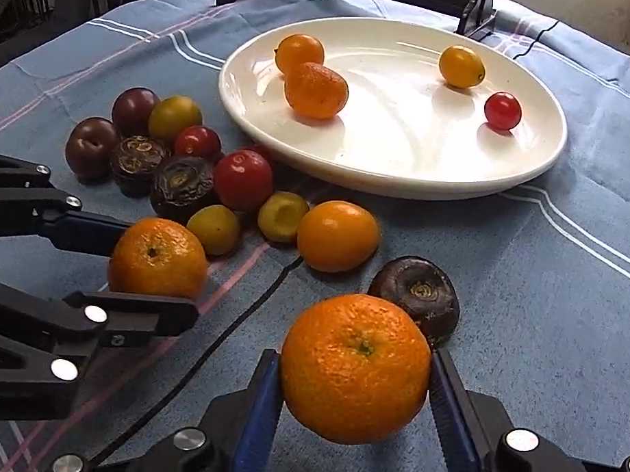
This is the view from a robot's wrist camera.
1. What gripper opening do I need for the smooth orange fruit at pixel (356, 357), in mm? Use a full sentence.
The width of the smooth orange fruit at pixel (356, 357) is 41 mm.
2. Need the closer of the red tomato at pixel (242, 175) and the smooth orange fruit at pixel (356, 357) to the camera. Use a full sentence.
Between the red tomato at pixel (242, 175) and the smooth orange fruit at pixel (356, 357), the one that comes first in depth is the smooth orange fruit.
